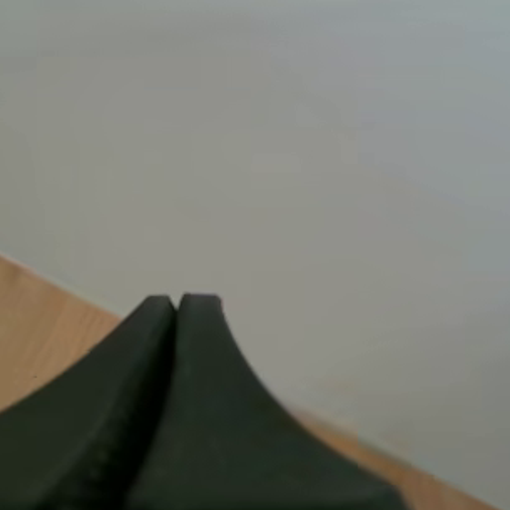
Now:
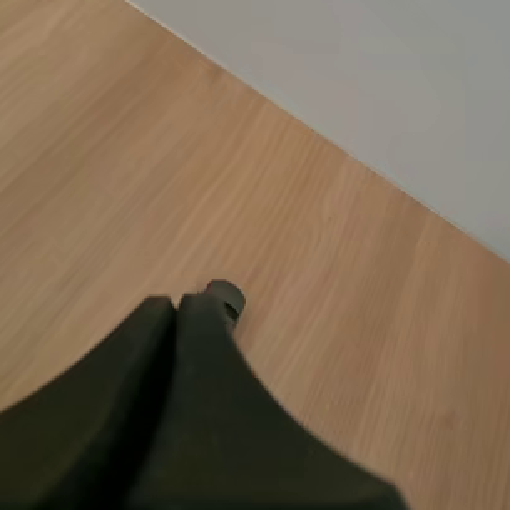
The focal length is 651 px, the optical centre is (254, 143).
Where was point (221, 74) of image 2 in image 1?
[20, 274]
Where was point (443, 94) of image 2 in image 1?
[236, 269]
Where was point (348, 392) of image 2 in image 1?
out of view
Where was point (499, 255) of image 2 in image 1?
[314, 417]
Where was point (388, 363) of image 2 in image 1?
out of view
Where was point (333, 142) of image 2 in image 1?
hidden
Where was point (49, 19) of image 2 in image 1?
out of view
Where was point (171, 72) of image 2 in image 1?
out of view
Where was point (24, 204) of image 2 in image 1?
out of view
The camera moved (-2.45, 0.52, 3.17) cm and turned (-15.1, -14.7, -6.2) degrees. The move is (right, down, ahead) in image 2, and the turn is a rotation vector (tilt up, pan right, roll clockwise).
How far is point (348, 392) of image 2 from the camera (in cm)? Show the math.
Match in image 1: out of view, so can't triangulate
Depth by eye ≈ 41.6 cm
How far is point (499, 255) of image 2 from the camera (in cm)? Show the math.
Match in image 1: (314, 417)
Lens distortion: small
With the camera's turn undone = (314, 417) rotated by (15.1, 14.7, 6.2) degrees = (459, 253)
Disparity in x = 459 - 499 = -40 px
Pixels from centre = 459 - 254 = 205 px
Depth = (focal length · move right - pixels from centre · move ahead) / disparity = (651 · (-2.45) - 205 · 3.17) / (-40) = (-1594.95 - 649.85) / (-40) = -2244.8 / (-40) = 56.1 cm
